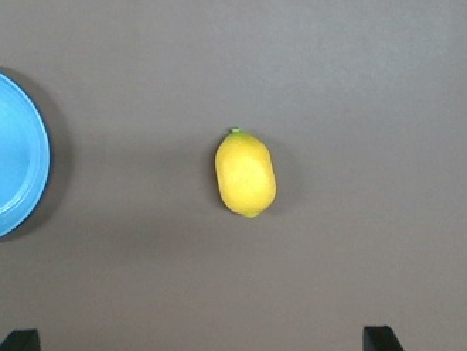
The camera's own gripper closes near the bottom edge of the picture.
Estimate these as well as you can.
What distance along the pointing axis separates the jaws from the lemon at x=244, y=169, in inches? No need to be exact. 15 in more.
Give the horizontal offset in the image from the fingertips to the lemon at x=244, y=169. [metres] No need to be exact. It's 0.02 m to the right.
